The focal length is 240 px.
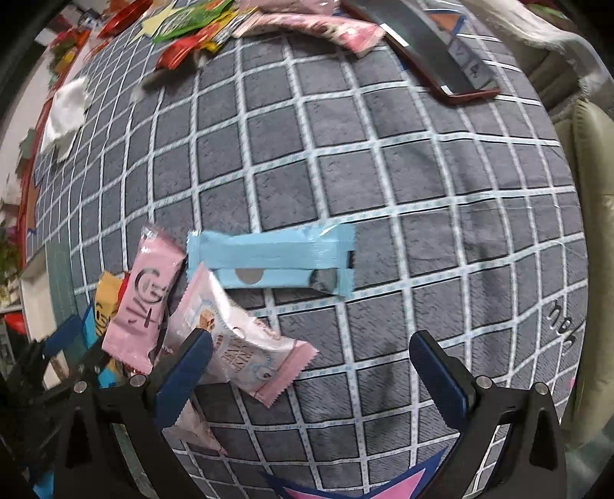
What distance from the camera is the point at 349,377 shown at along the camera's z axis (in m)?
0.127

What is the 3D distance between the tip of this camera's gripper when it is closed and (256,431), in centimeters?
9.2

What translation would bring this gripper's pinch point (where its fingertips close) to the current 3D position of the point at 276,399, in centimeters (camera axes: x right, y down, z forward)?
(-2.2, 5.0, 0.1)

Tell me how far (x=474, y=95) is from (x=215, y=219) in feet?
0.660

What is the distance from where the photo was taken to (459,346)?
0.393ft

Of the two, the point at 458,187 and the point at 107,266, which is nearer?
the point at 458,187

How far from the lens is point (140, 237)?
0.137 meters

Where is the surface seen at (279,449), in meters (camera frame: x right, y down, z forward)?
(-0.022, 0.137, 0.132)

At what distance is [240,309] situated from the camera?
11.8 centimetres

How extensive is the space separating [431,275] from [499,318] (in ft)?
0.211

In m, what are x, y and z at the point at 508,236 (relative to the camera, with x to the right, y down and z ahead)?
(0.131, -0.017, 0.114)

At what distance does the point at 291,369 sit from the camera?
0.405ft

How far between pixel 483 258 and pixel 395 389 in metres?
0.097

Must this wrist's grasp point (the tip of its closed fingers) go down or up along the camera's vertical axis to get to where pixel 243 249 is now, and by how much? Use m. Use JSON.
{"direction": "up", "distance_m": 0.043}

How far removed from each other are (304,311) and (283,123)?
0.368 ft

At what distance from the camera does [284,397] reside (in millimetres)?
130

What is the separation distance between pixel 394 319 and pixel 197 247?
119 millimetres

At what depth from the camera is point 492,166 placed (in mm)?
114

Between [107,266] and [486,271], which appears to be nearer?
[486,271]

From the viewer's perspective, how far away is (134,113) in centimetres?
13.8

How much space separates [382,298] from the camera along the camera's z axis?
0.124m

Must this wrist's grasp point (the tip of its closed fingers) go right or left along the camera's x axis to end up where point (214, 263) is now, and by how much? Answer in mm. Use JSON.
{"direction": "left", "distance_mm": 54}

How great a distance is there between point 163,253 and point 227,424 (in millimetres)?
128

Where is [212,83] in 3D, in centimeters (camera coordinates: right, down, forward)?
(-7.3, -13.5, 13.0)
